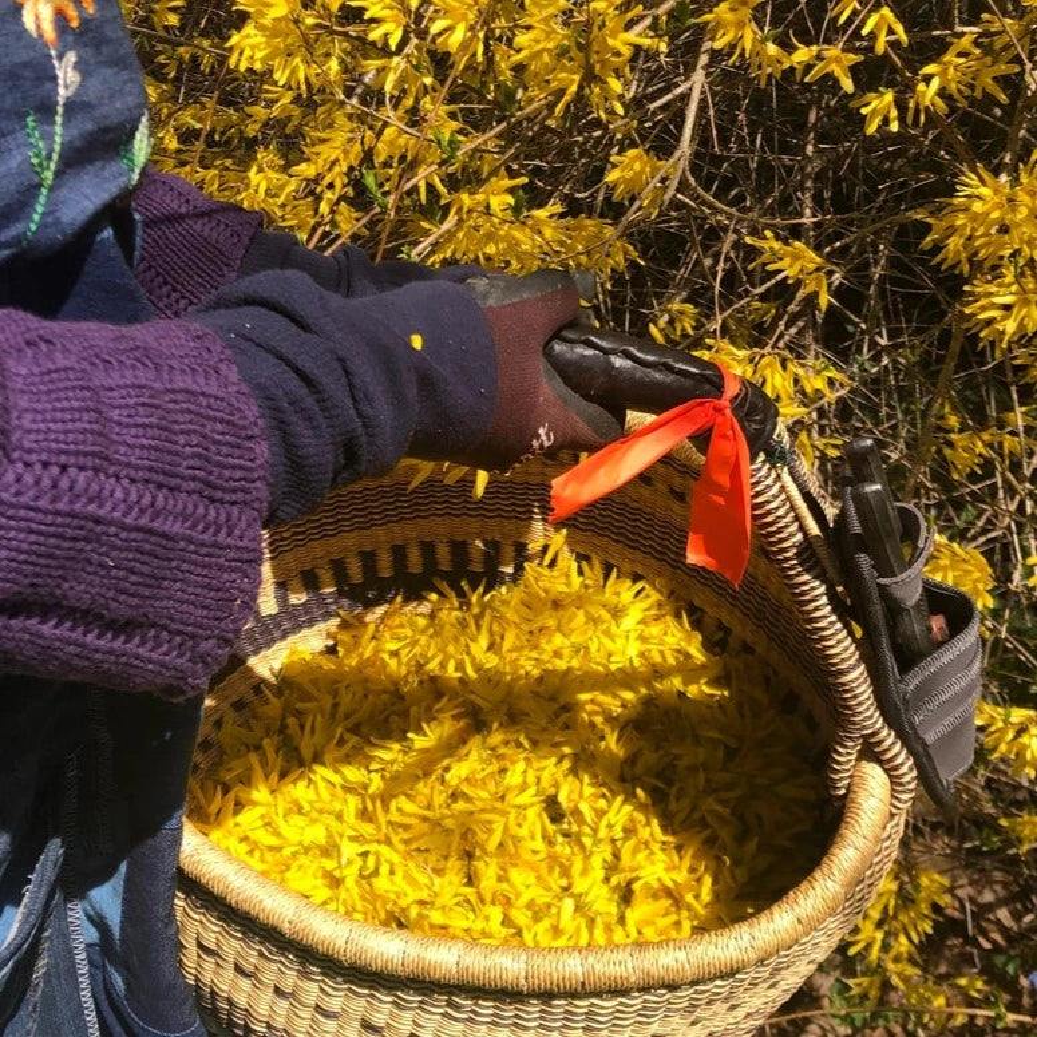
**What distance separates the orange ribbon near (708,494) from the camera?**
Approximately 73.9 cm

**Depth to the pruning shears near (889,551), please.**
Approximately 73.9 cm

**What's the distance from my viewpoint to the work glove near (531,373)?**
Approximately 64.8 cm

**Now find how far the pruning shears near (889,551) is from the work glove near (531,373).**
Approximately 21.3 cm

